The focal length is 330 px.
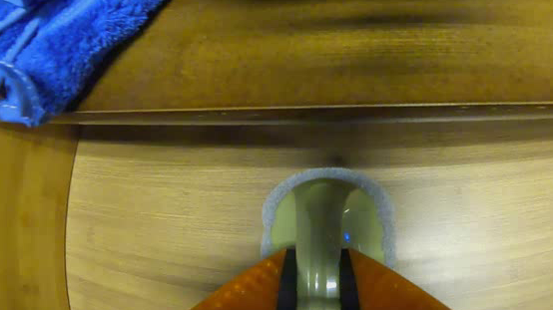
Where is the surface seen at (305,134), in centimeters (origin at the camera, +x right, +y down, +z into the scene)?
(1.9, -1.6, 21.3)

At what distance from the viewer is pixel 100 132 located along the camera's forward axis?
0.255 metres

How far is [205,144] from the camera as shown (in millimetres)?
228

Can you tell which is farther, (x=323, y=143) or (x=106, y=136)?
(x=106, y=136)

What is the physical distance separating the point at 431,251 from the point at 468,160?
7.0 centimetres

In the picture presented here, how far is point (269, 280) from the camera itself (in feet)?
0.396

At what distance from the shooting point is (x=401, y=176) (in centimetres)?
19.0

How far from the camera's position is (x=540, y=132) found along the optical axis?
17.1 centimetres

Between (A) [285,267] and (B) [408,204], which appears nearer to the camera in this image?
(A) [285,267]

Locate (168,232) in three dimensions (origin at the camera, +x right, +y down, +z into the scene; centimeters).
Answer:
(-7.8, 6.4, 21.8)

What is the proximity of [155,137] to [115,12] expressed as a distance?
6.04 inches

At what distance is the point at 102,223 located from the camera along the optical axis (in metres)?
0.233

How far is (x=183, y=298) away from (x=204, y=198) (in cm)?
8.6

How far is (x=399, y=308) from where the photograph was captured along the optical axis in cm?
8.8

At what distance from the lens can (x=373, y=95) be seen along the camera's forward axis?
0.082 m

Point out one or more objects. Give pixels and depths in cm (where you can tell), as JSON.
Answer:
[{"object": "countertop", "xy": [419, 38], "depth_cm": 8.4}, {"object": "pale metallic handle", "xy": [319, 217]}]

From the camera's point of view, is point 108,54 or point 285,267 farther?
point 285,267

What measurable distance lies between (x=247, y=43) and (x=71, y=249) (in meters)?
0.261
